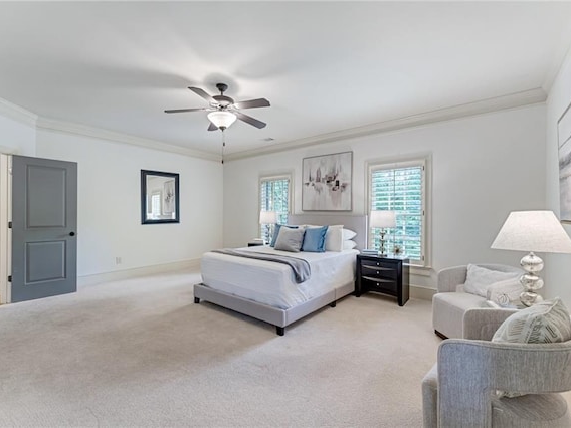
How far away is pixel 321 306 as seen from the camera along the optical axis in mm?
3582

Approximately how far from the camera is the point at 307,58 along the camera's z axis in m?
2.69

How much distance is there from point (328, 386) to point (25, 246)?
4603mm

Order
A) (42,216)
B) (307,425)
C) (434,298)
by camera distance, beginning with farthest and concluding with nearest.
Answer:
(42,216), (434,298), (307,425)

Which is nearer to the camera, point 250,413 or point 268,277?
point 250,413

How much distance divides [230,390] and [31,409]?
1.26 metres

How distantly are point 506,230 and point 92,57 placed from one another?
3.82 meters

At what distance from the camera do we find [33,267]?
421 centimetres

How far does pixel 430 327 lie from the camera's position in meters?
3.18

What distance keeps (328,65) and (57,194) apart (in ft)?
14.4

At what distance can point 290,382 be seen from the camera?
2.17m

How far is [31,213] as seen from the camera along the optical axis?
419 cm

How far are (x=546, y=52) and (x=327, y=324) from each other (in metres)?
3.38

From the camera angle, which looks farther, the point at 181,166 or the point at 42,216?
the point at 181,166

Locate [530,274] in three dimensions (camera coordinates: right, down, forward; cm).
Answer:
(175, 44, 204)

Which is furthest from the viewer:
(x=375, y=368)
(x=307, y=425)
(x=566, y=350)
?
(x=375, y=368)

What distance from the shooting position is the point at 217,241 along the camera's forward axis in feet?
23.7

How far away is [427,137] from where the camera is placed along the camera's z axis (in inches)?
165

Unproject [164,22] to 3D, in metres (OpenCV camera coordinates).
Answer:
(-0.93, -1.47, 2.20)

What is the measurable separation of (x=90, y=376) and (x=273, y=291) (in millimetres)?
1688

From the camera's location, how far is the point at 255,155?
649 cm

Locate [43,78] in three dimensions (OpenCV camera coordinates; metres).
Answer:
(-2.64, -1.48, 3.15)

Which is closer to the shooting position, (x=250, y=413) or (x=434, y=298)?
(x=250, y=413)
